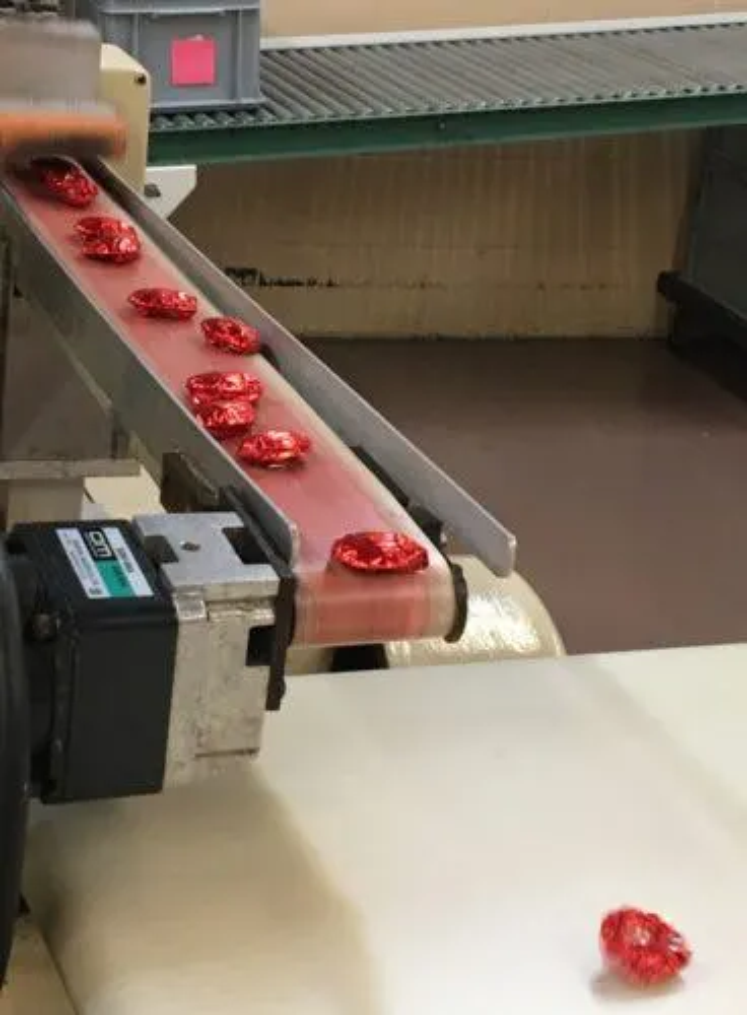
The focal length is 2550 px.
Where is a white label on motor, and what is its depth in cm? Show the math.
Position in the image: (128, 563)
Edge pixels: (108, 528), (147, 595)
Size in the image = sqrt((147 - 108)^2 + (595 - 528)^2) = 78 px
True size ≈ 3.0 cm
Distance = focal length * true size / size in the image = 2550 * 3.0 / 78 = 98.1 cm
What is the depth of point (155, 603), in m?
0.966
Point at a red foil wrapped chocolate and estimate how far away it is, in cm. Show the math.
Position in the image: (380, 553)
Edge pixels: (333, 549), (427, 557)
Size in the image = sqrt((427 - 333)^2 + (557 - 549)^2) = 94 px
True size ≈ 3.8 cm
Distance = focal length * true size / size in the image = 2550 * 3.8 / 94 = 103.1 cm
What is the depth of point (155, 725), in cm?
97.8
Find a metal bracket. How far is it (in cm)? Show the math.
Position in the image: (212, 638)
Edge pixels: (204, 514), (220, 768)
Size in the image = sqrt((220 - 204)^2 + (768 - 514)^2) = 255 px
True size ≈ 9.8 cm
Distance = focal length * true size / size in the image = 2550 * 9.8 / 255 = 98.0 cm
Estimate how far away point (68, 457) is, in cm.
135.3
